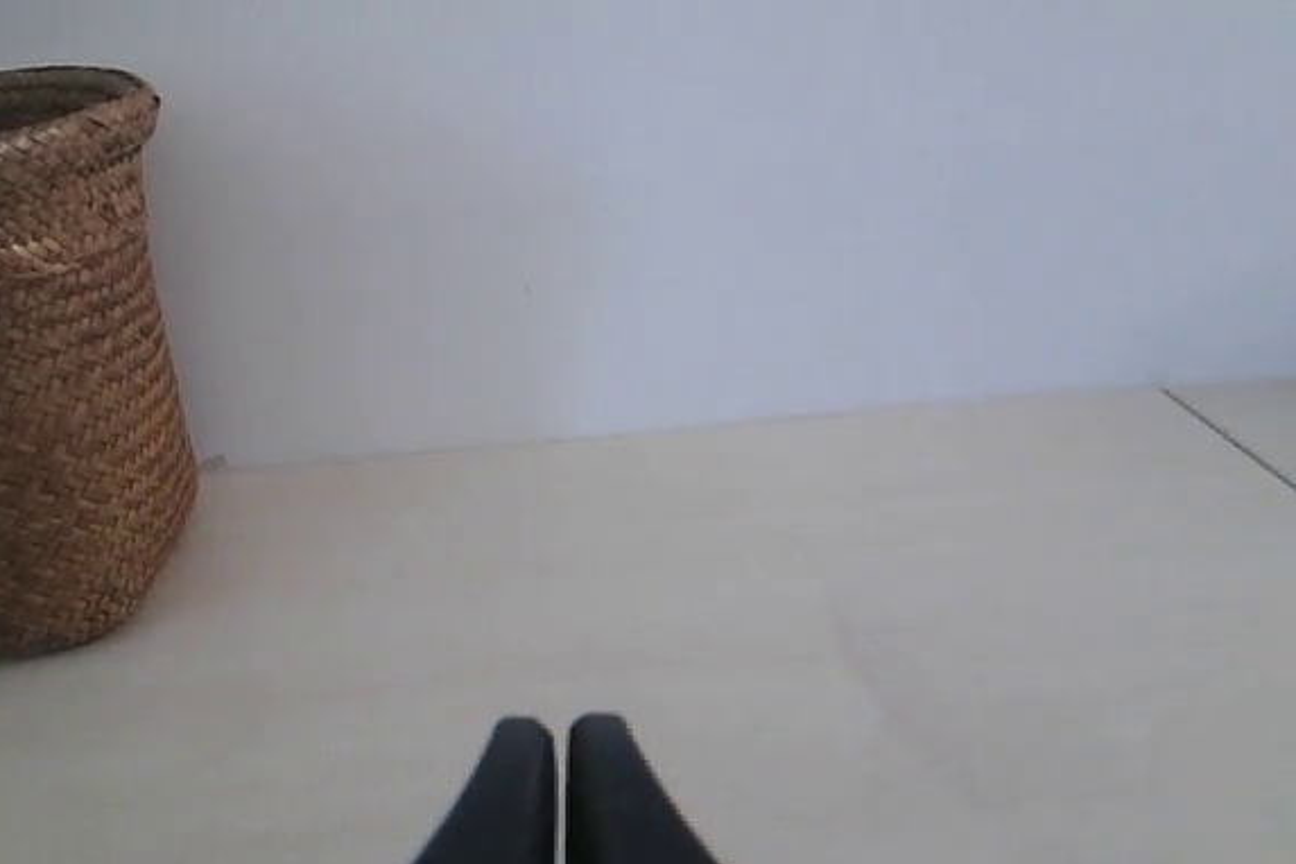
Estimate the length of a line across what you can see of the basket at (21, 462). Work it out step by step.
Real size: about 29.3 cm
Edges: (22, 71), (22, 654)
Size in the image = 654 - 71 = 583 px
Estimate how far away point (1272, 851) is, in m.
0.361
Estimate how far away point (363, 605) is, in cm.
55.1
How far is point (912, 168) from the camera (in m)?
0.612
